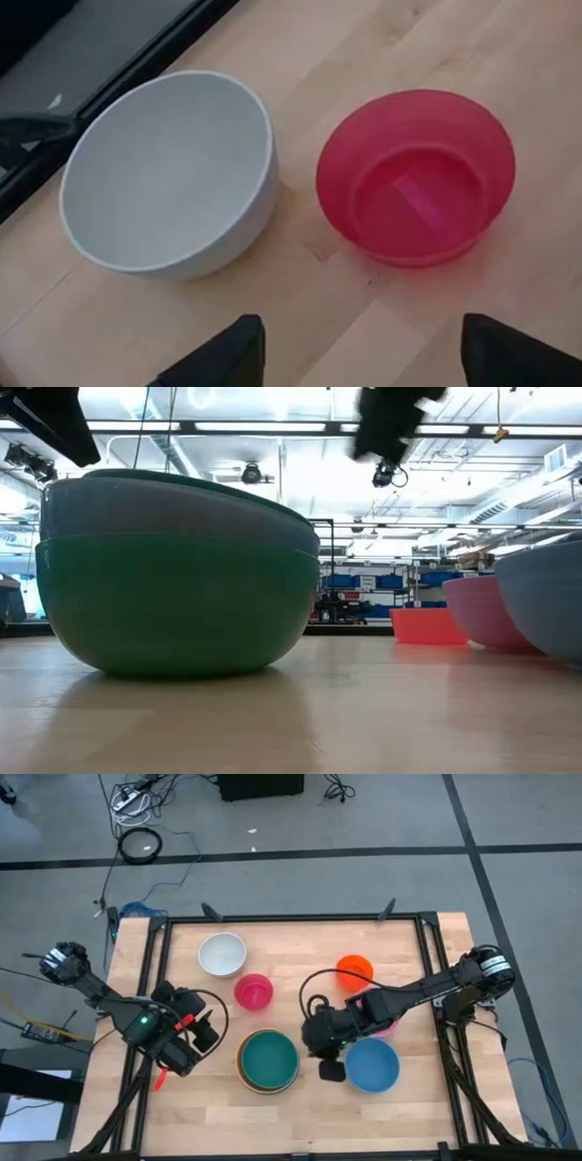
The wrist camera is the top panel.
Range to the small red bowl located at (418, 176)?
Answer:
Its depth is about 34.3 cm.
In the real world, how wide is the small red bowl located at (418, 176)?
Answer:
Something like 11.5 cm.
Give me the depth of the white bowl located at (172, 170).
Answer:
38.5 cm, roughly.
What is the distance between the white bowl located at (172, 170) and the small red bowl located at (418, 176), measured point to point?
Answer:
That's roughly 18.9 cm.
